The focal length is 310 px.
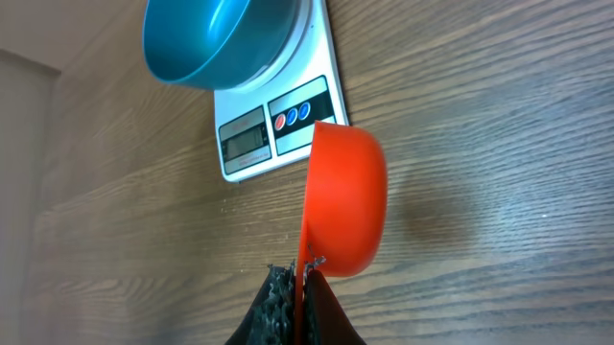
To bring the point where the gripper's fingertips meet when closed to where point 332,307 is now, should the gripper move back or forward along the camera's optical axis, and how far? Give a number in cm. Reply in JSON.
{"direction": "back", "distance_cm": 2.6}

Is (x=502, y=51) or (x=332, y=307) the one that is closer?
(x=332, y=307)

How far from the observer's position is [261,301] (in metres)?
0.072

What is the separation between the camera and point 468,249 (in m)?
0.203

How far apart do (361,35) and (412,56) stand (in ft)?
0.181

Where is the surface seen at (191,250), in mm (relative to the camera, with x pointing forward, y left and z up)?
(374, 136, -96)

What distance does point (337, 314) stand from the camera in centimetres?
6.6

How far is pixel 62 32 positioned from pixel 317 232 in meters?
0.850

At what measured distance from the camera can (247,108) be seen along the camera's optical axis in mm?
320

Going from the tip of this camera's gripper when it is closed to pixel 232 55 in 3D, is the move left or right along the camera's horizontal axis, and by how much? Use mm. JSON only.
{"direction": "left", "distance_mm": 55}

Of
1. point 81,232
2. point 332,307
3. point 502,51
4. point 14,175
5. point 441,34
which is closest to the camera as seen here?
point 332,307

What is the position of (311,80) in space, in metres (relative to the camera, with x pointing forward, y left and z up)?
(0.277, -0.006, 0.081)

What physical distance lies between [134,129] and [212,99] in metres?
0.203

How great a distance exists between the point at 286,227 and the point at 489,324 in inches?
6.82

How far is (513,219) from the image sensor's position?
191mm

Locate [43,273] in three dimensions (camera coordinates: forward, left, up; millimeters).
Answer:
(661, 559, -220)

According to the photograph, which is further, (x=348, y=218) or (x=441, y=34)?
(x=441, y=34)

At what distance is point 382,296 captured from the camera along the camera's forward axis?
231mm

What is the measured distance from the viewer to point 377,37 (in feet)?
0.885

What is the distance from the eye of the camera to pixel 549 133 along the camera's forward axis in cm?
18.8

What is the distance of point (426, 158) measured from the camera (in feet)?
0.751

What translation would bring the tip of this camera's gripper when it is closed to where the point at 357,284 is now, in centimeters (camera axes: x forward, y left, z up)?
(15.0, -4.2, -5.4)

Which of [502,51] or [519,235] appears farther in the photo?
[502,51]

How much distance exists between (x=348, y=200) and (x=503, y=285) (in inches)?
5.97

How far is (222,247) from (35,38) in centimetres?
71.7

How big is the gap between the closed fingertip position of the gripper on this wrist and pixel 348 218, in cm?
2.5

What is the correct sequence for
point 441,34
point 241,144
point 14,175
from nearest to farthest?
point 441,34 < point 241,144 < point 14,175
